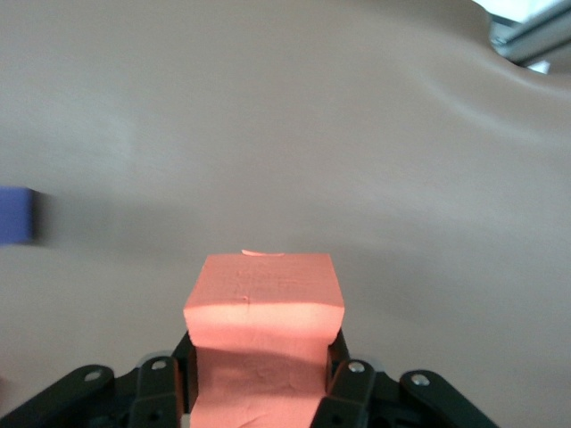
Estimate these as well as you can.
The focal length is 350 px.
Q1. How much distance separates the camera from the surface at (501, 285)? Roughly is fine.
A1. About 44 cm from the camera.

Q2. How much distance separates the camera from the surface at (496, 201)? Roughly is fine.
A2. About 43 cm from the camera.

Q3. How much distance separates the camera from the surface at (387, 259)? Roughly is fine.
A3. About 43 cm from the camera.

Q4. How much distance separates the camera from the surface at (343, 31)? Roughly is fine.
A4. About 39 cm from the camera.

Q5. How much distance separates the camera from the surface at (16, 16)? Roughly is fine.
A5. About 36 cm from the camera.

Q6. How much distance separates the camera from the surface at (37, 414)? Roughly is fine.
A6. About 9 cm from the camera.

